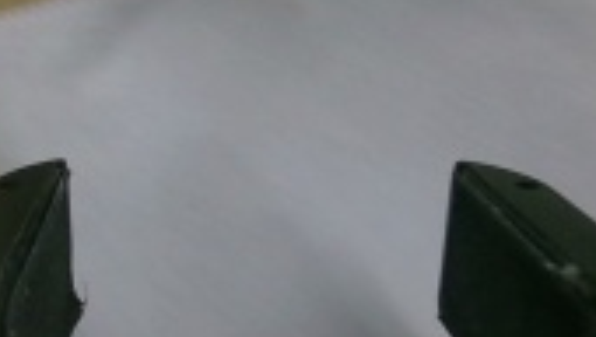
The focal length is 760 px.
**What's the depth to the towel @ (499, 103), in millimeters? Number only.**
184

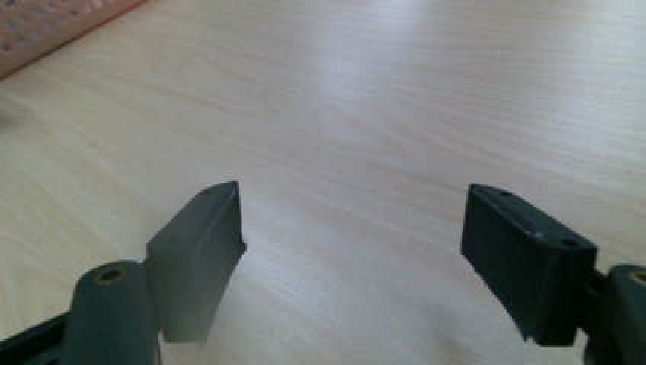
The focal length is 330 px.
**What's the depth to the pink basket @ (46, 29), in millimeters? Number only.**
355

